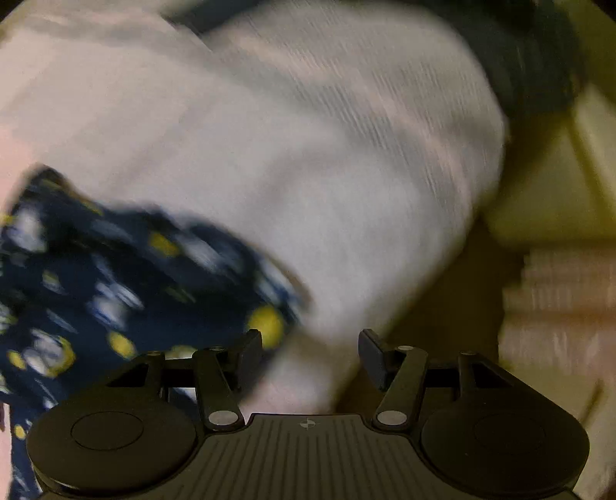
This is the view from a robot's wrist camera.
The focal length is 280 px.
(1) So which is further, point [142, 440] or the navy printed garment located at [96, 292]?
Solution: Probably the navy printed garment located at [96, 292].
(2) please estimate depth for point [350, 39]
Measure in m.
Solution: 0.259 m, roughly.
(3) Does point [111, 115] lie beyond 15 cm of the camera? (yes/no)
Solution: Yes
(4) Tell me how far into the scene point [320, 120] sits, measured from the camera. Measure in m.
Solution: About 0.246 m.
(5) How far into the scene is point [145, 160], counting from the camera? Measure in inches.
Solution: Its depth is about 9.7 in.
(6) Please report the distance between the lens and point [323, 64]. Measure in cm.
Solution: 25.5 cm or so.
